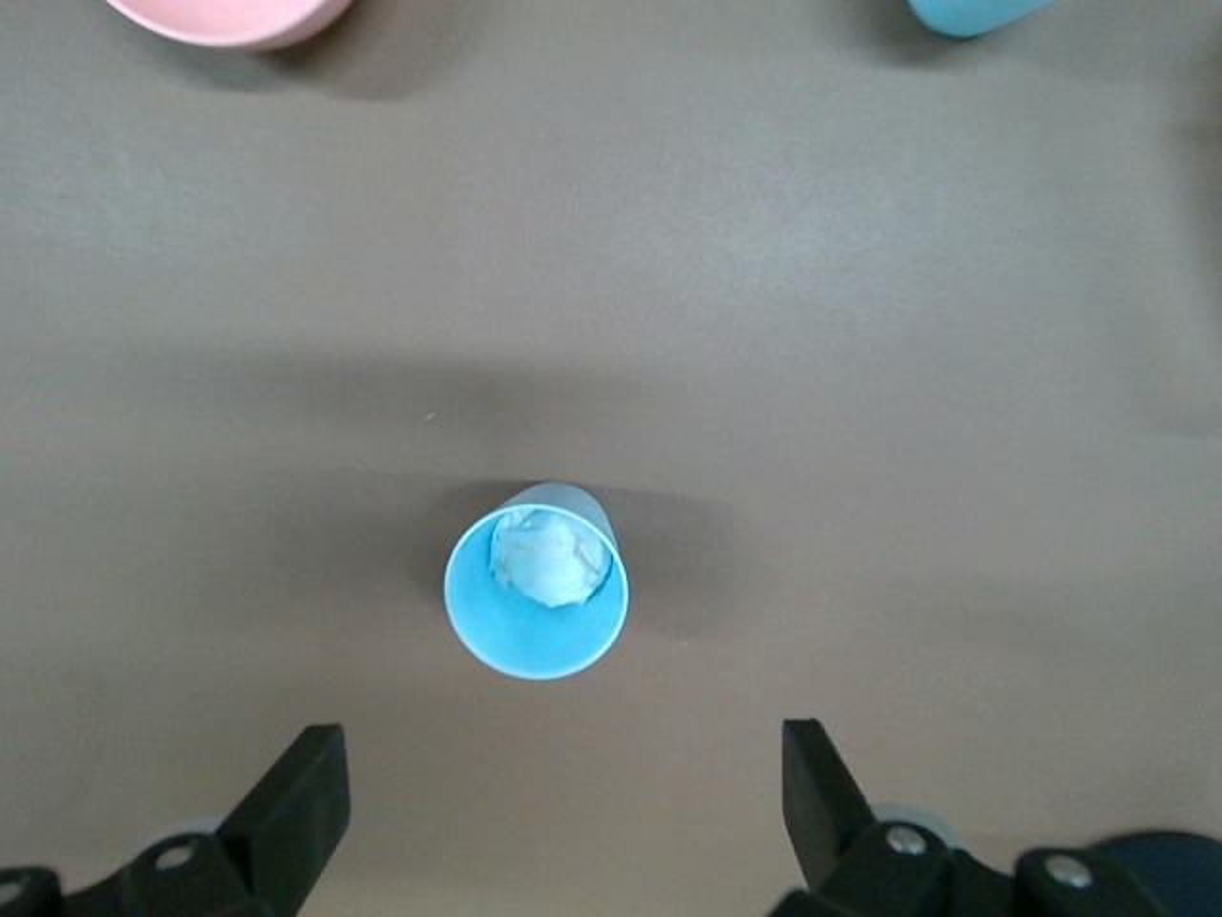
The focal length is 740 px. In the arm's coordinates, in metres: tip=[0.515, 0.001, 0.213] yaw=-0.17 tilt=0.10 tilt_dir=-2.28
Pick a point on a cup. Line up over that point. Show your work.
Cup: at (537, 581)
Where the gripper would land: (611, 494)
Offset right in the picture ≈ -0.037 m
Offset up in the picture ≈ -0.041 m
Picture right, in the arm's axes = (cos(yaw), sin(yaw)) = (cos(-0.17), sin(-0.17)) = (0.986, -0.169)
Picture up, in the arm's axes = (-sin(yaw), cos(yaw)) = (0.169, 0.986)
Move = offset right × picture right + offset up × picture up = -0.037 × (0.986, -0.169) + (-0.041) × (0.169, 0.986) = (-0.043, -0.034) m
New position = tip + move = (0.515, 0.001) + (-0.043, -0.034) = (0.472, -0.033) m
Length of the move = √((-0.043)² + (-0.034)²) = 0.055 m
Lined up before the move (within 0.02 m)? 0.055 ≥ 0.02, so no
